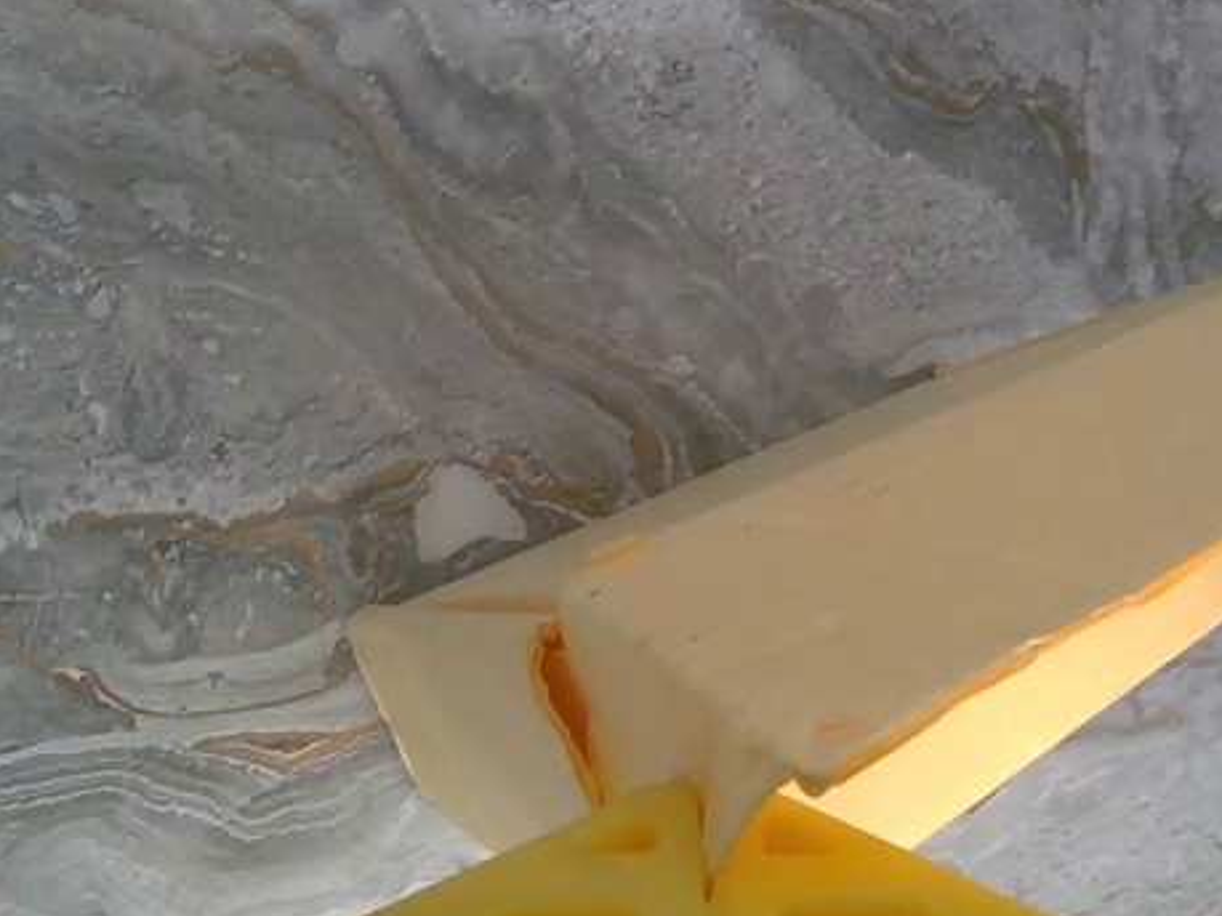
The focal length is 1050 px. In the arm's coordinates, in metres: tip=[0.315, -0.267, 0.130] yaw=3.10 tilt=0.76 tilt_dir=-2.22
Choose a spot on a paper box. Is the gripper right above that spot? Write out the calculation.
Paper box: at (997, 536)
Spot straight below the gripper: (500, 768)
Error right in the image ≈ 0.030 m
Error up in the image ≈ 0.028 m
Image right, in the arm's axes = (cos(yaw), sin(yaw)) = (cos(3.10), sin(3.10)) = (-0.999, 0.042)
Image up, in the arm's axes = (-sin(yaw), cos(yaw)) = (-0.042, -0.999)
Move = error right × image right + error up × image up = 0.030 × (-0.999, 0.042) + 0.028 × (-0.042, -0.999) = (-0.031, -0.027) m
Goal = tip + move = (0.315, -0.267) + (-0.031, -0.027) = (0.284, -0.294) m
Length of the move = √((-0.031)² + (-0.027)²) = 0.041 m
Lined up (within 0.02 m)? 0.041 ≥ 0.02, so no
